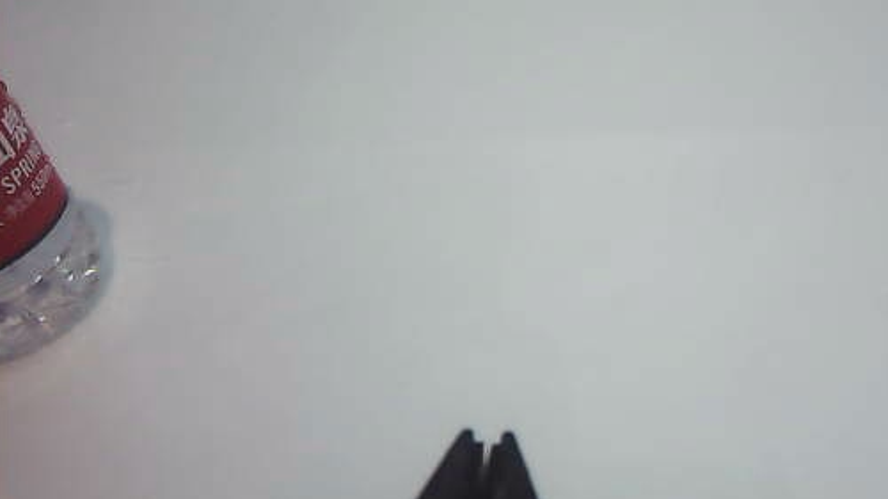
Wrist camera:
* **the bottle horizontal side vs hand:** left
* **the bottle distance to camera (inches):** 10.5
